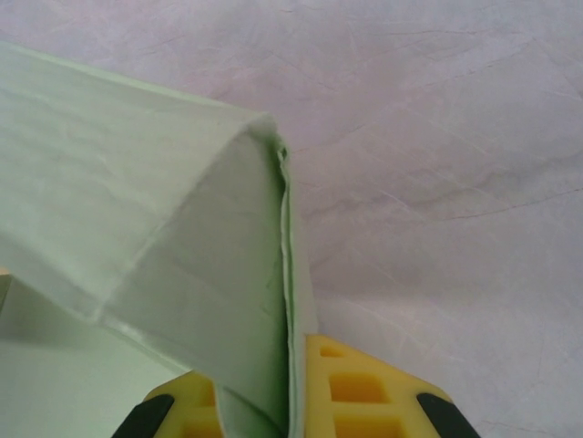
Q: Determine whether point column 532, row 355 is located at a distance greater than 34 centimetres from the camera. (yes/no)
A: No.
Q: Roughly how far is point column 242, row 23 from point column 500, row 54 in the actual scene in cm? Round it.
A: 17
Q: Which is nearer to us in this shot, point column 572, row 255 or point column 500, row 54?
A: point column 572, row 255
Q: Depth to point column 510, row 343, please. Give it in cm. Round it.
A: 15
